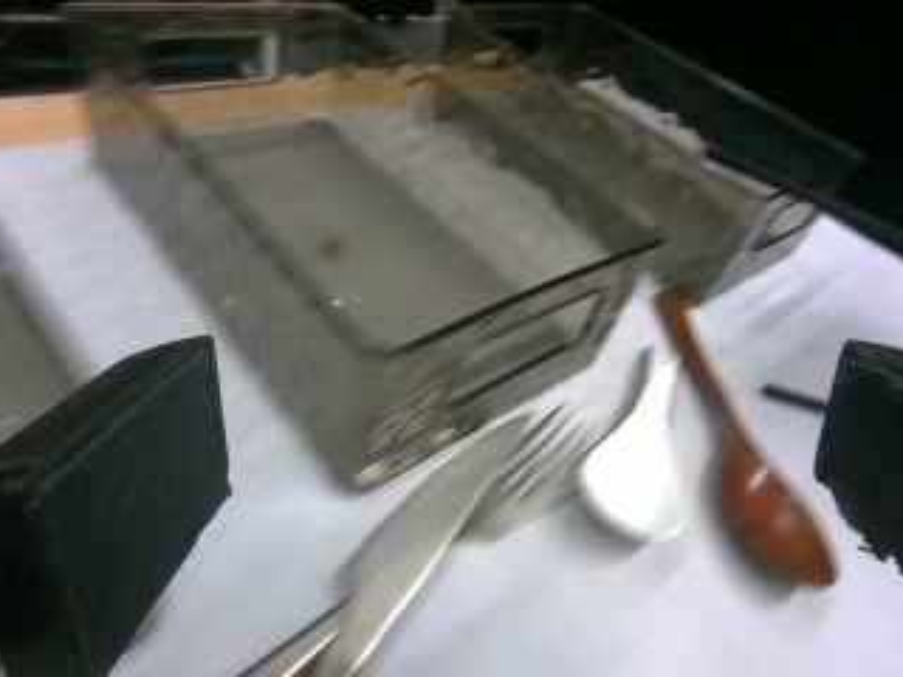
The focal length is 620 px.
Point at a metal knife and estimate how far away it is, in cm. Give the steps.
Pixel: (393, 562)
Edges: (375, 537), (422, 582)
Span in the image = √((422 − 375)² + (582 − 537)²) = 65 px
True span ≈ 2.1 cm
Distance = focal length × true span ÷ span in the image = 620 × 2.1 ÷ 65 = 20.0 cm
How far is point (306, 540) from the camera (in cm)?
20.6
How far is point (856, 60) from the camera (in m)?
0.820
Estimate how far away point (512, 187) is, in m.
0.316
